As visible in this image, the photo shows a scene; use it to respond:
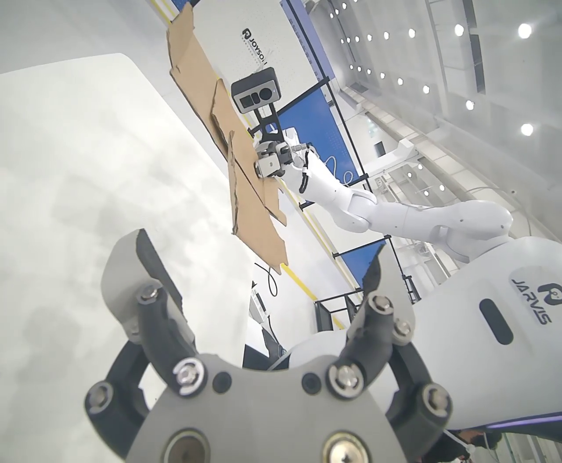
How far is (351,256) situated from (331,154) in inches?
79.57

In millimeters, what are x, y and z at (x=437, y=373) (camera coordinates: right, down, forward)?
(277, 227, 322)

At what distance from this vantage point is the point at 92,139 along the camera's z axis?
32.9 centimetres

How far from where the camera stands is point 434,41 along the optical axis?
3.713 m

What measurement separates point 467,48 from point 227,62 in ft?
14.114

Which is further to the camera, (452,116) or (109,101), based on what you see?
(452,116)

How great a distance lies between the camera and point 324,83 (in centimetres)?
241.8

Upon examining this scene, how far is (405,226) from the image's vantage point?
520 mm

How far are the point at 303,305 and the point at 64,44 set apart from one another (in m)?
2.622

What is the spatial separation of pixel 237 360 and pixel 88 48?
5.853 feet

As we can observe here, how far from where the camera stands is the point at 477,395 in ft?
0.889

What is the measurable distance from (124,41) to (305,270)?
2.722 m

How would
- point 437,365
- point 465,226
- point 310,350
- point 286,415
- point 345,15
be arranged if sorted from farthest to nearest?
point 345,15
point 310,350
point 465,226
point 437,365
point 286,415

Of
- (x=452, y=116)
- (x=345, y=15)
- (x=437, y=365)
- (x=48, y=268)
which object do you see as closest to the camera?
(x=48, y=268)

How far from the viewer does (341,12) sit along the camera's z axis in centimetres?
512.2

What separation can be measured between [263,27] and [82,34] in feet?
5.974

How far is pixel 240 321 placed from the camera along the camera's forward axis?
19.31 inches

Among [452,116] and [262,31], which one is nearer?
[262,31]

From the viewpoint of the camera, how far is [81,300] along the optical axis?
0.799 ft

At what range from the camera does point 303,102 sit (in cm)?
262.0

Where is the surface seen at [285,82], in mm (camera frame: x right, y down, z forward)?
(206, -1852, 2475)

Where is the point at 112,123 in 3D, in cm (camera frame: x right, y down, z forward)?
(-28.9, -20.7, 37.1)

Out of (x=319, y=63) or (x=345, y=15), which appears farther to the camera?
(x=345, y=15)
